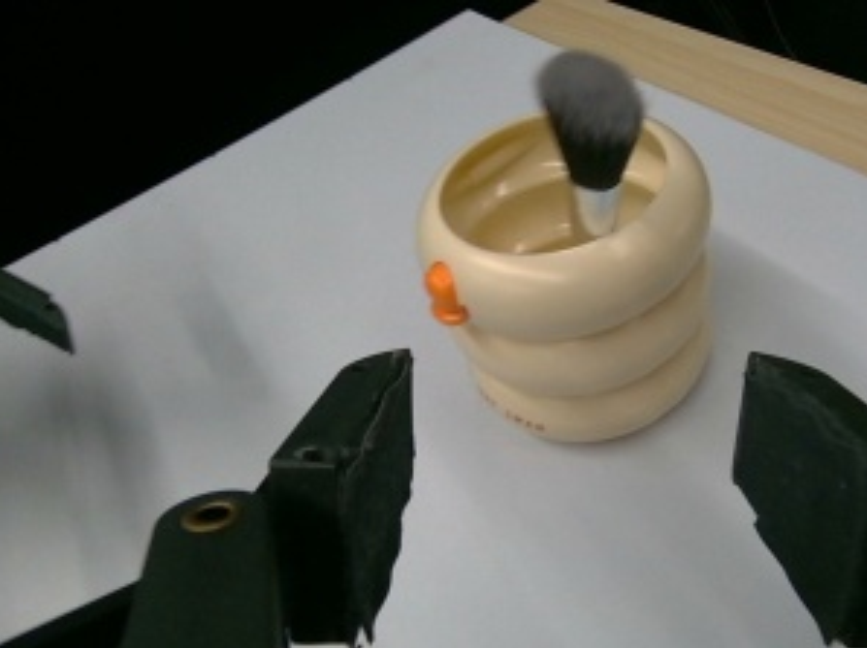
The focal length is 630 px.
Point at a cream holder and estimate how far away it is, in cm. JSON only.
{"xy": [571, 312], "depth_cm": 18.9}
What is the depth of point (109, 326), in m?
0.38
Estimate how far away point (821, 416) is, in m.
0.08
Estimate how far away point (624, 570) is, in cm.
22.3
